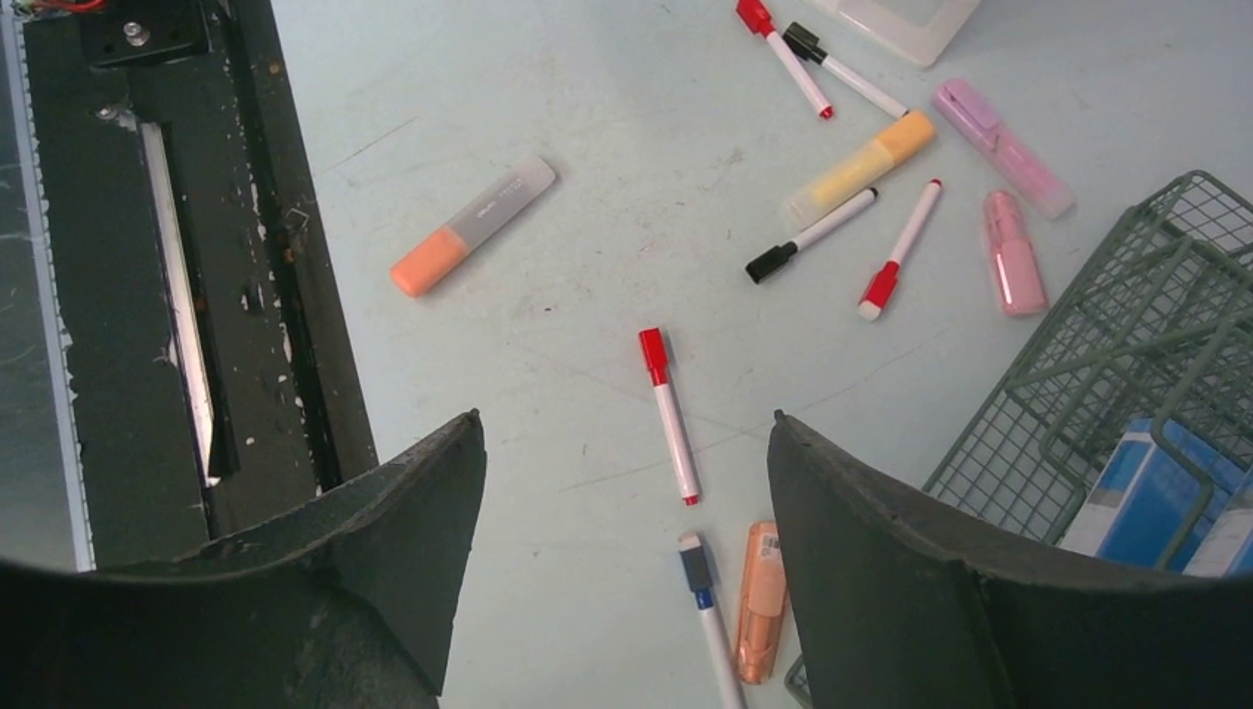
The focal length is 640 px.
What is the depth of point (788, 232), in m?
0.41
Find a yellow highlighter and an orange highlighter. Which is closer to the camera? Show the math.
Yellow highlighter: pixel (902, 139), depth ~ 41.6 cm
Orange highlighter: pixel (763, 591), depth ~ 34.8 cm
Compare the depths: 34.8 < 41.6
Closer to the camera: orange highlighter
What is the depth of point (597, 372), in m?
0.38
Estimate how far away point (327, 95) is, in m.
0.41
